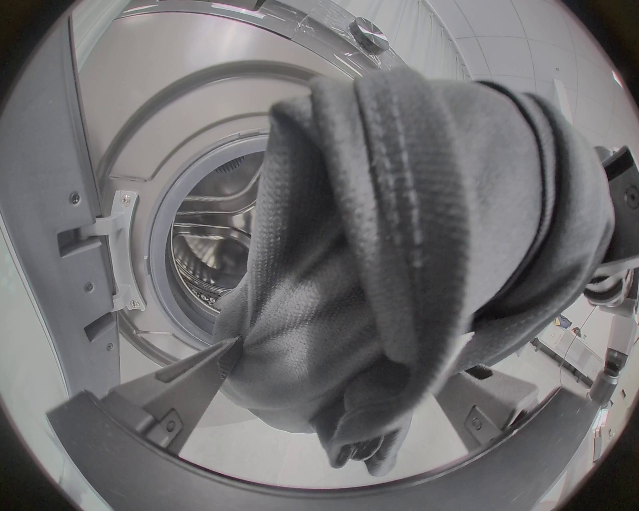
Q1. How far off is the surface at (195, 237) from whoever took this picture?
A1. Estimated at 396 millimeters.

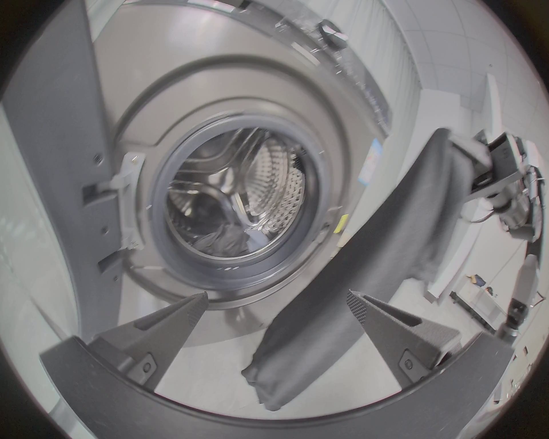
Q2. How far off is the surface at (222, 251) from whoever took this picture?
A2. Estimated at 387 millimeters.

